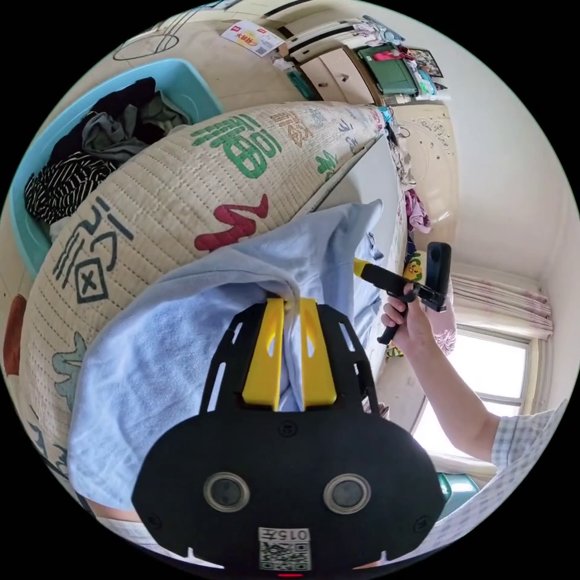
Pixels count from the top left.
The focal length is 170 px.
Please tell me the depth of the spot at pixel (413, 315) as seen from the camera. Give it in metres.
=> 0.232
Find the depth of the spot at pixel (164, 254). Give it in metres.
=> 0.109
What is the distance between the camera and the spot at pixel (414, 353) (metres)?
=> 0.243
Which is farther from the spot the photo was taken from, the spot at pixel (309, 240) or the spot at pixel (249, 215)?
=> spot at pixel (309, 240)
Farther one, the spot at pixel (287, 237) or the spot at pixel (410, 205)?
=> spot at pixel (410, 205)
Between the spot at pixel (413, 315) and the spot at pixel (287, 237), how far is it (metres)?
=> 0.229
